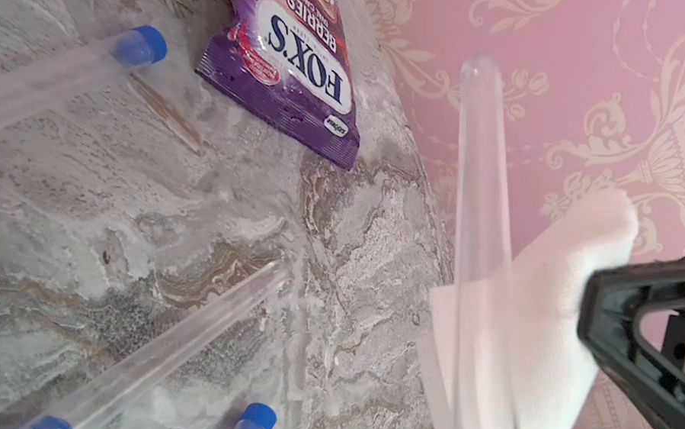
Operator: What distance is the wipe at x=554, y=317 from the camera at? Tell me briefly.
Robot: Its depth is about 4 inches.
Operator: I want to know how far pixel x=200, y=378 is from the camera. Tell me briefly.
Robot: The camera is 10 inches from pixel x=200, y=378.
Operator: Pixel x=411, y=406 to the wipe at x=554, y=317, how far? Tell me briefly.
Robot: That's roughly 12 inches.
